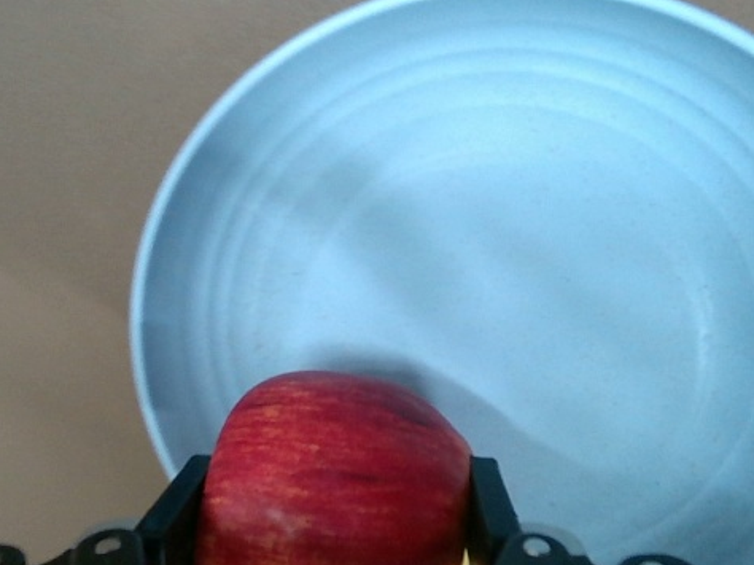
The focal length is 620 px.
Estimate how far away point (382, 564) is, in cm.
12.3
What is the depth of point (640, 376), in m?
0.172
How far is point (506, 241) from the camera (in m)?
0.169
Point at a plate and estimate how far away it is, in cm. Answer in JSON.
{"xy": [557, 204], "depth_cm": 16.3}
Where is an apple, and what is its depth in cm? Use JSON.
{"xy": [334, 516], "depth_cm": 12.3}
